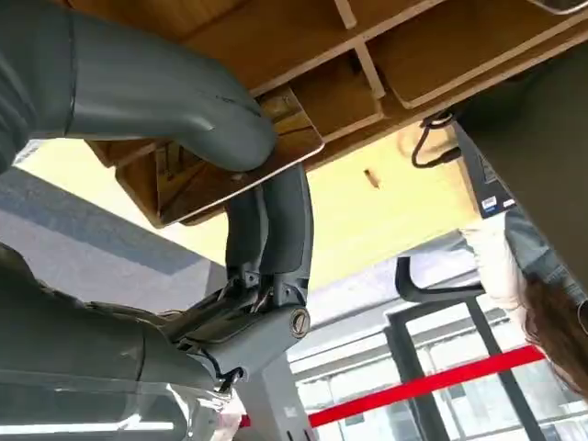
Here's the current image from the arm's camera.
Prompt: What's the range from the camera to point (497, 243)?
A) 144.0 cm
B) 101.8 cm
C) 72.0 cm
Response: C) 72.0 cm

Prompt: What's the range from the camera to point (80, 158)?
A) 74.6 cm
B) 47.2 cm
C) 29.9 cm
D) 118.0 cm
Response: C) 29.9 cm

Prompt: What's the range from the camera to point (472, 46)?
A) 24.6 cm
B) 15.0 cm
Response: B) 15.0 cm

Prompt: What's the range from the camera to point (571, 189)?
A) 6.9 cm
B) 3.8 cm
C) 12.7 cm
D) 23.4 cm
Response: D) 23.4 cm

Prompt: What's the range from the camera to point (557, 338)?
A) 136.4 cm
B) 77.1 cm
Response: B) 77.1 cm

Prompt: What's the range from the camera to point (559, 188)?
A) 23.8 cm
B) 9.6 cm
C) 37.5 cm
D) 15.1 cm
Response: A) 23.8 cm

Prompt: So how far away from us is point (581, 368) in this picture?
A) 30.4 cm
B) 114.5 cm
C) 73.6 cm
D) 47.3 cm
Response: C) 73.6 cm

